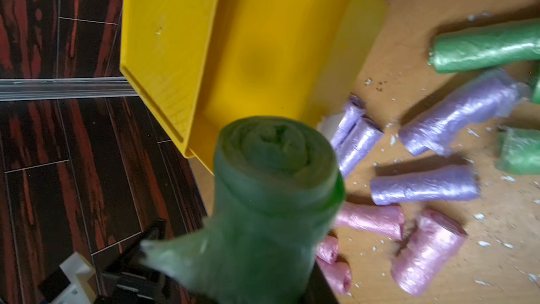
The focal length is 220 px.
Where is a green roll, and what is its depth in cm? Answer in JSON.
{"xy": [474, 48], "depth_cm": 21.7}
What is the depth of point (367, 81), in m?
0.316
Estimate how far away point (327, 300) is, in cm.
6.2
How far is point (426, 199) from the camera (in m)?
0.261
